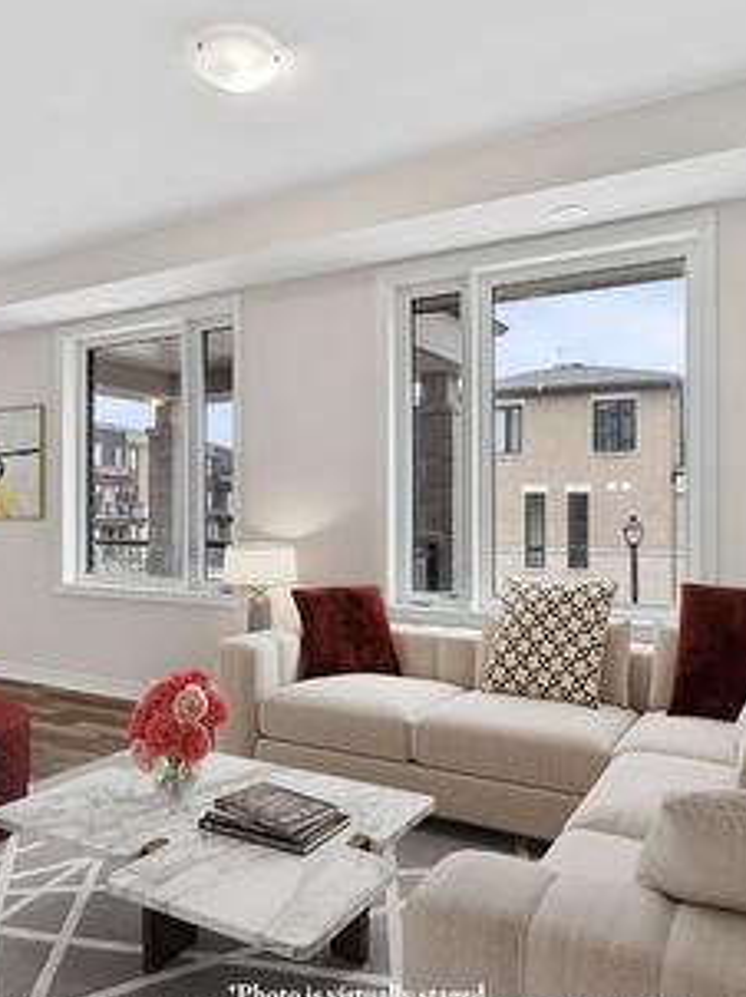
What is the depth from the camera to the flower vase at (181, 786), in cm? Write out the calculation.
Edge pixels: (178, 759), (178, 806)
Physical size across the view ≈ 13.5 cm
Apparent size = 806 − 759 = 47 px
Focal length ≈ 800 px
Depth = focal length × physical size ÷ apparent size = 800 × 13.5 ÷ 47 = 229.8 cm
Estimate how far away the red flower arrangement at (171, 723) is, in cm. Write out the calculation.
Edge pixels: (205, 671), (146, 773)
Physical size across the view ≈ 33.2 cm
Apparent size = √((205 − 146)² + (773 − 671)²) = 118 px
Depth = focal length × physical size ÷ apparent size = 800 × 33.2 ÷ 118 = 225.1 cm
